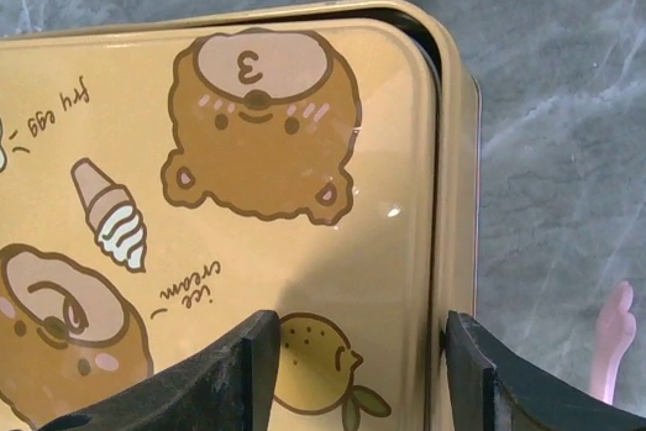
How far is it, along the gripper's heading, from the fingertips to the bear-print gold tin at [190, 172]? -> Roughly 35 mm
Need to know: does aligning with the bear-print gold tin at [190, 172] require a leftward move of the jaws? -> Yes
